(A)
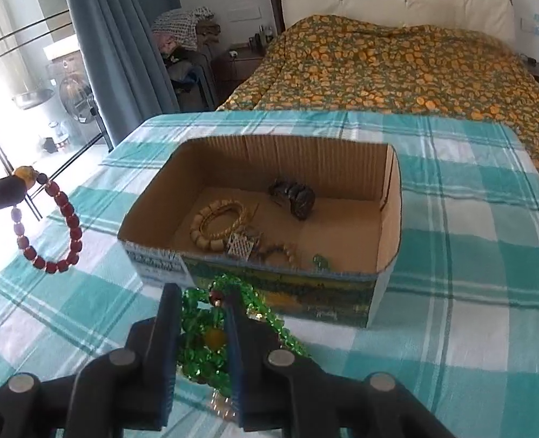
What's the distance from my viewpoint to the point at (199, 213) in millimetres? 453 mm
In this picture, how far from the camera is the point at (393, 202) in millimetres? 352 mm
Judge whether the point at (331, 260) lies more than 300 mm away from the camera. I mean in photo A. yes
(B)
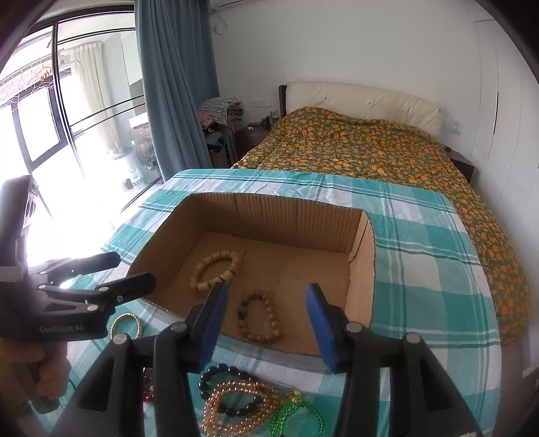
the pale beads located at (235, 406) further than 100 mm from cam yes
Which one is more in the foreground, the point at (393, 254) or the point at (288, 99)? the point at (393, 254)
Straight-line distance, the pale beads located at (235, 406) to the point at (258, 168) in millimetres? 1254 mm
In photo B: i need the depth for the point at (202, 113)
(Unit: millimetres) 1866 mm
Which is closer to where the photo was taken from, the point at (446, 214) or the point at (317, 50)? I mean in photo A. the point at (446, 214)
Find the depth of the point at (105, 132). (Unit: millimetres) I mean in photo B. 2017 mm
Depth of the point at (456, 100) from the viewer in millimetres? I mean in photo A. 1278 mm
